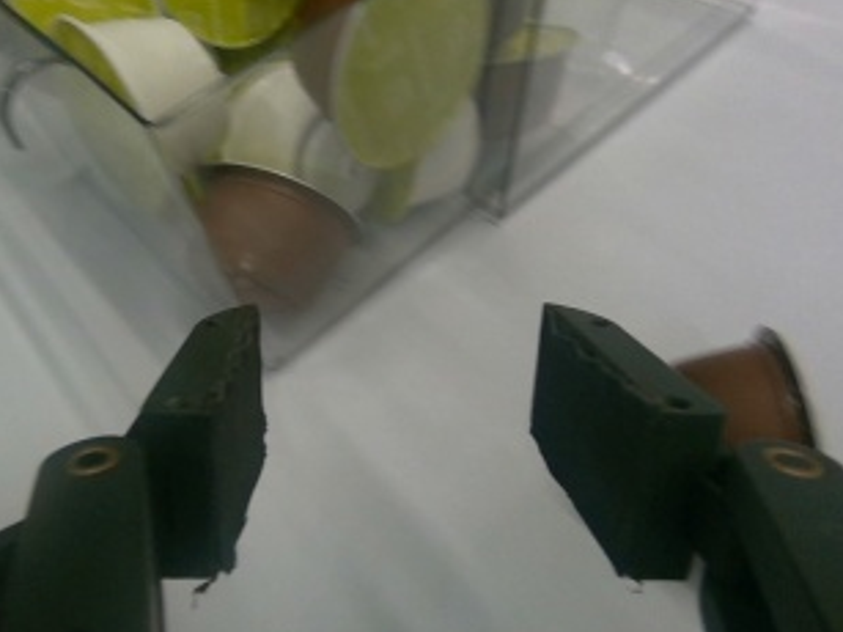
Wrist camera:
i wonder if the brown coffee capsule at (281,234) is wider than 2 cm Yes.
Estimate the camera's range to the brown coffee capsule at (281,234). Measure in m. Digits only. 0.166
